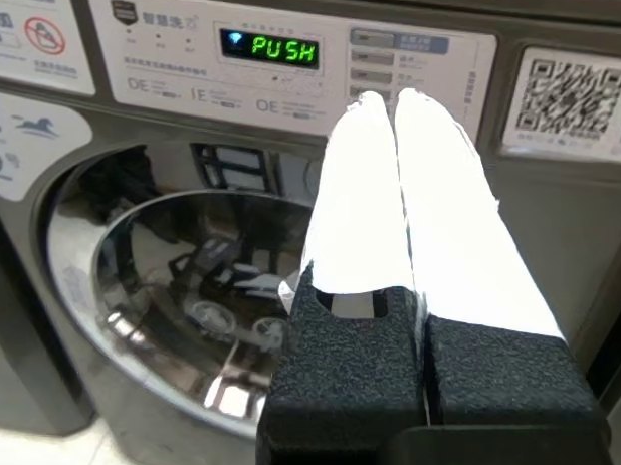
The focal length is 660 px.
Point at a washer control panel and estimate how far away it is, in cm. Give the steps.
Location: (285, 58)
Opposite edges: (101, 45), (485, 95)
Size in the image = sqrt((485 - 101)^2 + (95 - 45)^2) = 387 px
Actual size ≈ 27.9 cm
Depth = focal length * actual size / size in the image = 660 * 27.9 / 387 = 47.6 cm
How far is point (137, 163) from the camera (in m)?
0.58
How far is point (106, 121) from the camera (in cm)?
54.4
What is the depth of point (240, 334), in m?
0.75
